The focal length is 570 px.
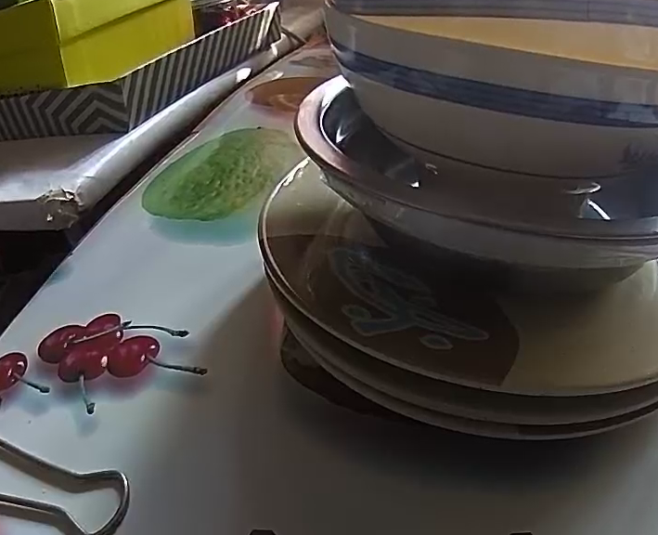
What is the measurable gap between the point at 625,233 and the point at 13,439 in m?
0.177

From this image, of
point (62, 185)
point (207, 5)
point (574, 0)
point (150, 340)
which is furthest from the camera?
point (207, 5)

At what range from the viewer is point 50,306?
203 millimetres

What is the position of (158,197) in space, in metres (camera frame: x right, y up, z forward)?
(-0.079, 0.035, 0.256)

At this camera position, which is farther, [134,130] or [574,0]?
[134,130]

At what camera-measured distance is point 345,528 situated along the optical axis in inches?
4.83

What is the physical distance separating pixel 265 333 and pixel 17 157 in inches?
10.93

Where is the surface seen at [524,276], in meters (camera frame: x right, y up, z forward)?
(0.048, -0.001, 0.136)

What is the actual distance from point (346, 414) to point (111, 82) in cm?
27.1

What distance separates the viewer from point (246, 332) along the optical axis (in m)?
0.180

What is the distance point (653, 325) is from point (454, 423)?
0.058 metres

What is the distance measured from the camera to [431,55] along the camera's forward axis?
11.5 centimetres

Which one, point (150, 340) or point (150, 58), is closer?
point (150, 340)

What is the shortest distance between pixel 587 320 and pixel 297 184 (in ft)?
0.338

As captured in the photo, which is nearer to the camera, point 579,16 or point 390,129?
point 579,16

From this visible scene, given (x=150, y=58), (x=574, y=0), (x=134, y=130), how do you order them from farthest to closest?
(x=150, y=58) > (x=134, y=130) > (x=574, y=0)

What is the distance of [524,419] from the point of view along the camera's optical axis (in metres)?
0.118

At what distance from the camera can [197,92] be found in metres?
0.402

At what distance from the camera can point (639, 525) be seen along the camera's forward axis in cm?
11.4

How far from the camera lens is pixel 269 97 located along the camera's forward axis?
1.147 feet

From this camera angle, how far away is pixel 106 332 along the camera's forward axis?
18.7 cm

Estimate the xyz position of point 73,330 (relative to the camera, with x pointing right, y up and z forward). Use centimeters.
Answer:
(-9.2, -1.8, 19.0)

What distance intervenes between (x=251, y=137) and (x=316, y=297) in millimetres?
179
